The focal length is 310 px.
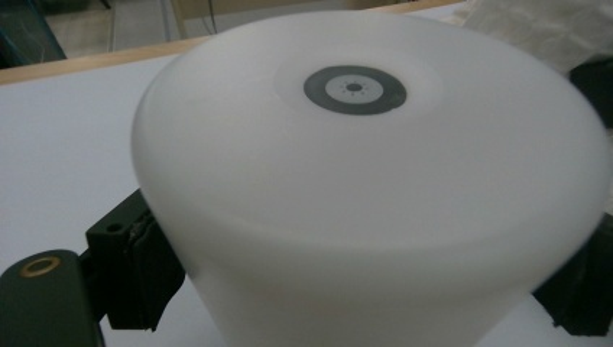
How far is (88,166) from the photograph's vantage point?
8.78 inches

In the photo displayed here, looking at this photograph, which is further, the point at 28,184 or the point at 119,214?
the point at 28,184

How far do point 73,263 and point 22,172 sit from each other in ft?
0.70

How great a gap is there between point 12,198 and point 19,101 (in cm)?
13.8

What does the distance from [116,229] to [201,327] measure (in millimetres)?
92

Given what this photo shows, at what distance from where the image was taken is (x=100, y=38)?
2.17 meters

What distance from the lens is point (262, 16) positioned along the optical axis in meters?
1.54

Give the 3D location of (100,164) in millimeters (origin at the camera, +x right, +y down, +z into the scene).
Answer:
(-148, -7, 224)

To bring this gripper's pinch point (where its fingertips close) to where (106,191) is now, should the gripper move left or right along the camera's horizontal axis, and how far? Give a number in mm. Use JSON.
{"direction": "left", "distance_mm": 142}

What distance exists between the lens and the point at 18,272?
0.212 feet

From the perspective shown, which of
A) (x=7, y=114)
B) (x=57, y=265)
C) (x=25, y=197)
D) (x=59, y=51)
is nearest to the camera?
(x=57, y=265)

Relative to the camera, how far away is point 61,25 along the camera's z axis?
93.17 inches

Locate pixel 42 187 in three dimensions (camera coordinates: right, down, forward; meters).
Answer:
(-0.177, 0.009, 0.209)

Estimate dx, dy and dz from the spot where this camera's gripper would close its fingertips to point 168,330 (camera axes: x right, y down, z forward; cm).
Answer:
(-7.3, 7.0, 3.2)

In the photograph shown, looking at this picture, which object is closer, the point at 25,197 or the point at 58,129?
the point at 25,197

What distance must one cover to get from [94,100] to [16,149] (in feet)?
0.24

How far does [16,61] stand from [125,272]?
5.054 feet

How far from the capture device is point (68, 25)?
236.3cm

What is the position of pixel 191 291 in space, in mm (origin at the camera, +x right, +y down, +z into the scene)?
(-58, 59, 157)

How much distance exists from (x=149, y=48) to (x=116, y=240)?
1.318 ft

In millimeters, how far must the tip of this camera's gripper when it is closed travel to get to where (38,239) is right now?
182

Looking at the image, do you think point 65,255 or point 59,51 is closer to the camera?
point 65,255

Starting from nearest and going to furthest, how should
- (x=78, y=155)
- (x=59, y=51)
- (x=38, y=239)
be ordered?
(x=38, y=239), (x=78, y=155), (x=59, y=51)

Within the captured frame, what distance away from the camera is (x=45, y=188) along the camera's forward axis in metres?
0.21

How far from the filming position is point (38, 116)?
269 millimetres

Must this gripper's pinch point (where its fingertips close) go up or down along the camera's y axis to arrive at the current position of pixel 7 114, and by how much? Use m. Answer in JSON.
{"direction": "up", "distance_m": 0.053}

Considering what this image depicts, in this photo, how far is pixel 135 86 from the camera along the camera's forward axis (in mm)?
305
